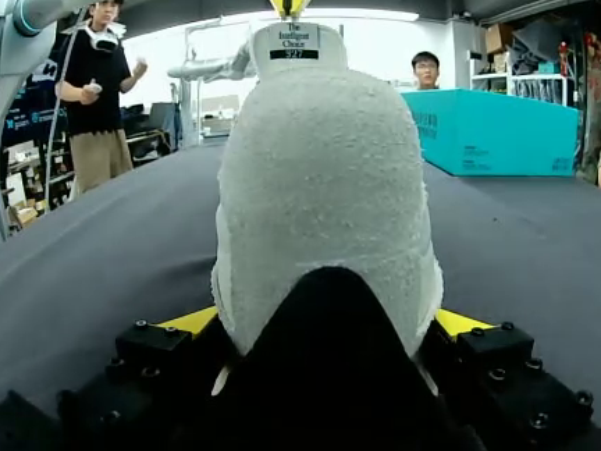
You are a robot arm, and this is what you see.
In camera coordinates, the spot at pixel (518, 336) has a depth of 6.7 cm.
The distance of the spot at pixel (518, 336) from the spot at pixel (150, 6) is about 616.7 cm.
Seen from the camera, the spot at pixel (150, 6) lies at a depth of 374.5 cm.
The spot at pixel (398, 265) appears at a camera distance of 7.6 cm.
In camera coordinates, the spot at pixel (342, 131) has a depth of 6.6 cm.
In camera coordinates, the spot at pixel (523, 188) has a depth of 33.9 cm.
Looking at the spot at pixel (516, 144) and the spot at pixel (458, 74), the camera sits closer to the spot at pixel (516, 144).
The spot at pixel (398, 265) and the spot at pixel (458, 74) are 535.7 cm apart.
